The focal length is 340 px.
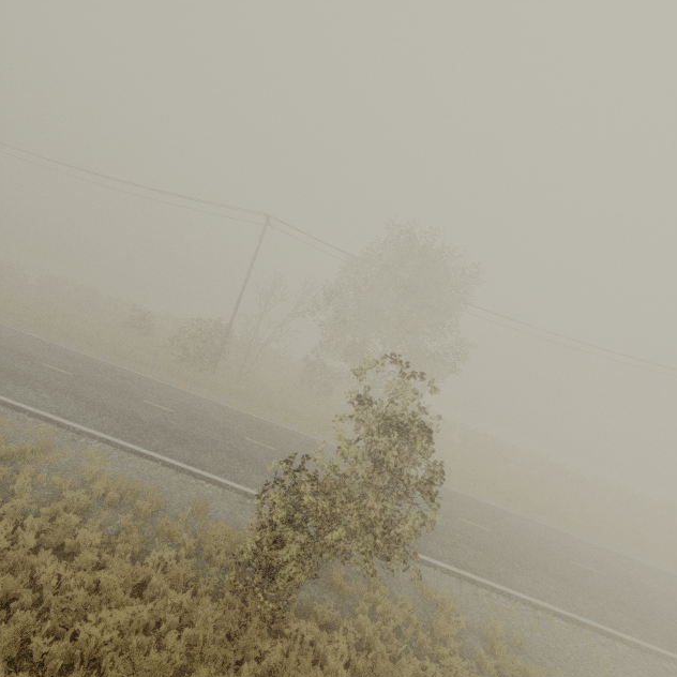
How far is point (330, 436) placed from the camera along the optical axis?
2052cm

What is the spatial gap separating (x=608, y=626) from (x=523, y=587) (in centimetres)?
278

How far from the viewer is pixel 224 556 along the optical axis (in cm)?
846

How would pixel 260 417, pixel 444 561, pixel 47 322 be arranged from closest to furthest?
pixel 444 561 < pixel 260 417 < pixel 47 322

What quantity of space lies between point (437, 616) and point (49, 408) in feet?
46.6

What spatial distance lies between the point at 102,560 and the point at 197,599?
2439mm

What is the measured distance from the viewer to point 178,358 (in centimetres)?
2479

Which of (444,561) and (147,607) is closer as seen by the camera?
(147,607)

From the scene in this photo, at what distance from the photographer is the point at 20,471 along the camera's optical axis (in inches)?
362

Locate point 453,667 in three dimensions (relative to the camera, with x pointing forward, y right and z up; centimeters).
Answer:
(750, 253, -721)

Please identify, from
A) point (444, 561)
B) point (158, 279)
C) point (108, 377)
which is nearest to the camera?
point (444, 561)

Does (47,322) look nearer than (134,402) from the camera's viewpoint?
No

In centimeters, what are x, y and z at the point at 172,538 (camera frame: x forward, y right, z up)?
(879, -421, -510)

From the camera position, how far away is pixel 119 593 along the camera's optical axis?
6599 millimetres

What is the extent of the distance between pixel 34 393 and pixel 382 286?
1884 cm

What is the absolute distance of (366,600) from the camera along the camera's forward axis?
8.98 meters

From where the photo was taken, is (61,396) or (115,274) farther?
(115,274)

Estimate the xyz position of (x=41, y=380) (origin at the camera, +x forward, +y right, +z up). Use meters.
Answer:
(14.17, -12.20, -1.74)

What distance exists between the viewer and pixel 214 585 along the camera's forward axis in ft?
26.2

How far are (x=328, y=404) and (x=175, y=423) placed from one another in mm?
14595

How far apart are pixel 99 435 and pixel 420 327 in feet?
56.9
